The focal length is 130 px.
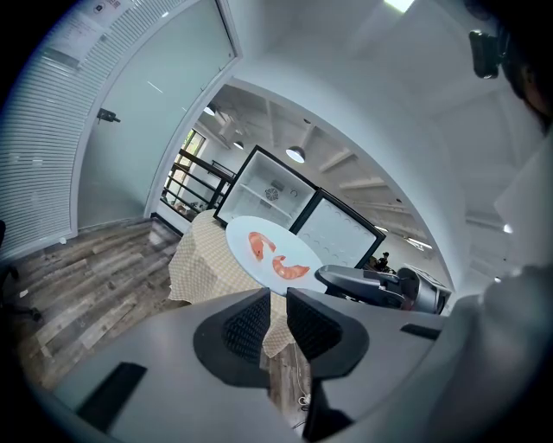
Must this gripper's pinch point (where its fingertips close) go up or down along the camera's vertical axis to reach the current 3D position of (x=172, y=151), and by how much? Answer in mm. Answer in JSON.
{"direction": "up", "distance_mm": 895}

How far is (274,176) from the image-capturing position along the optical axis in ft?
2.81

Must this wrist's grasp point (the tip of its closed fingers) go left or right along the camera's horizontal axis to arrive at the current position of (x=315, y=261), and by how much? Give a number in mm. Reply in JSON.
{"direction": "right", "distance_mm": 45}

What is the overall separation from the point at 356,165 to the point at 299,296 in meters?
4.57

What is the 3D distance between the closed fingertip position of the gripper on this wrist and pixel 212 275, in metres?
0.41

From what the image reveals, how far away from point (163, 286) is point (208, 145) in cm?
570.1

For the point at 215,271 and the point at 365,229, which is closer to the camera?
the point at 215,271

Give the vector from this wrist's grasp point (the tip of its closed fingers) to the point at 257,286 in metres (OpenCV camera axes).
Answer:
(-0.087, 0.203, 0.373)

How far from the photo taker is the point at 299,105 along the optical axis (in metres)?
1.24

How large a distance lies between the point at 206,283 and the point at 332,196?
0.67 meters

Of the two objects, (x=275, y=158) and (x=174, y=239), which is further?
(x=174, y=239)

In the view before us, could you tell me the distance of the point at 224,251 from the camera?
560 millimetres

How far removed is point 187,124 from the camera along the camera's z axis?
44.60 inches

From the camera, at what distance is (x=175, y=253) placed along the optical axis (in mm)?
576

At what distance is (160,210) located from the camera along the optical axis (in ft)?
4.87

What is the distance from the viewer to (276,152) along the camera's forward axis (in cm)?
458.3

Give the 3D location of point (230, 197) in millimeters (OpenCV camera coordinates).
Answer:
(-265, -137, 697)

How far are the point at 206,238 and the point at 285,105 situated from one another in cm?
181.6

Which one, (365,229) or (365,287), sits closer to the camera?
(365,287)

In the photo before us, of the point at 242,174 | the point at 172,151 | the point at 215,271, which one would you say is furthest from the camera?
the point at 172,151

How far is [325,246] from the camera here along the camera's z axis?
0.63 meters

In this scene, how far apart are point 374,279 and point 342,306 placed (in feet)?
0.30

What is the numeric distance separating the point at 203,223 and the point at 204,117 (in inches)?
195.81

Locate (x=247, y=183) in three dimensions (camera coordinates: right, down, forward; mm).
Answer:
(-203, -258, 844)

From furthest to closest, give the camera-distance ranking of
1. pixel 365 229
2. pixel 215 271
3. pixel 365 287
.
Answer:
1. pixel 365 229
2. pixel 215 271
3. pixel 365 287

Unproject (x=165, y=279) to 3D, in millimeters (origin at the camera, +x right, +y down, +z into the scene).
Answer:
(-982, 505, 877)

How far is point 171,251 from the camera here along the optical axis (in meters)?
1.20
